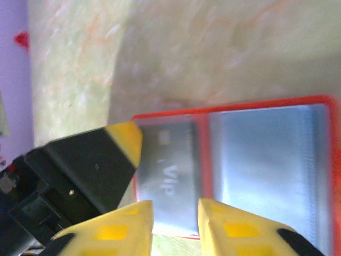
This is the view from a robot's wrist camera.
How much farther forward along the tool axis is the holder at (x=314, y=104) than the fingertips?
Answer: 4.2 centimeters
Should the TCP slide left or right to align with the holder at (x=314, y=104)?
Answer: right
